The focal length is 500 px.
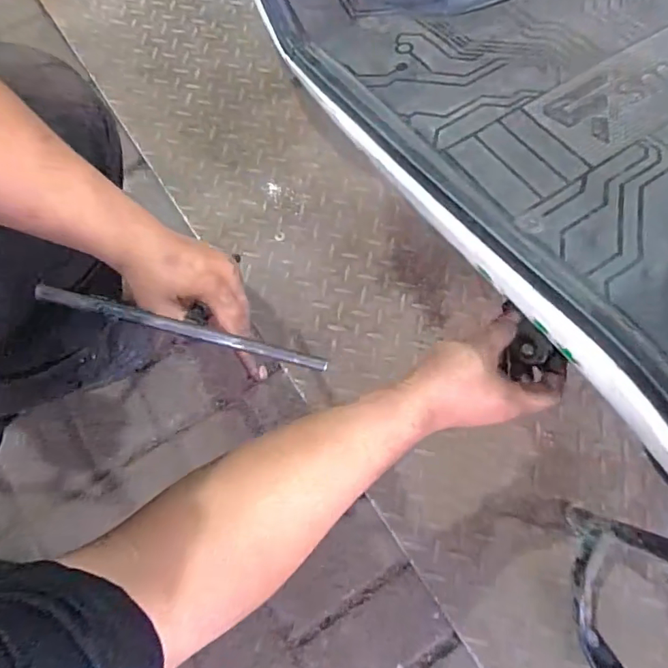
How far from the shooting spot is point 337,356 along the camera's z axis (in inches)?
29.12

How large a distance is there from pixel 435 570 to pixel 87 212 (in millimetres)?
578

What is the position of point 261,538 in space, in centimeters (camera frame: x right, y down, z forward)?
(-4.8, 13.5, 33.2)

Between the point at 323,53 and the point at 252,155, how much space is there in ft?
1.325

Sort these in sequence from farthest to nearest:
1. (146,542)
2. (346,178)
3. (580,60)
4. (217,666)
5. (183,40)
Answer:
(183,40) > (346,178) > (217,666) > (580,60) > (146,542)

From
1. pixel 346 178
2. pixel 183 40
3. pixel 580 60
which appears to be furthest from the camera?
pixel 183 40

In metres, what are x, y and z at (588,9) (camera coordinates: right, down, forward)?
(0.229, -0.291, 0.452)

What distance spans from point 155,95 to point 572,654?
1.061 meters

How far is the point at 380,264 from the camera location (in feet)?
2.578

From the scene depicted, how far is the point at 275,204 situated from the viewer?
821 mm

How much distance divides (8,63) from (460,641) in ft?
2.557

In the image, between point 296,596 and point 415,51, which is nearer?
point 415,51

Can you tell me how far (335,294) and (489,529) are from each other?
394 mm

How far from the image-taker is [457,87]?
43.1cm

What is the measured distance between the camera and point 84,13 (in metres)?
0.957

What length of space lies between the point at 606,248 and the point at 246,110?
2.318ft

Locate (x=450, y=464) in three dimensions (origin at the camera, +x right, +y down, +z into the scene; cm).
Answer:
(16.0, 17.9, 69.1)

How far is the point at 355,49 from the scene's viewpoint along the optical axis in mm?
469

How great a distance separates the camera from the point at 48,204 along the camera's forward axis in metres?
0.375

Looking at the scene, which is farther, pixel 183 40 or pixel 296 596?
pixel 183 40

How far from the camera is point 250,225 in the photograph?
0.809m

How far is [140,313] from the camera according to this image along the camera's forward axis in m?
0.342

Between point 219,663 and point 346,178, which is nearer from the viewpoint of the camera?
point 219,663
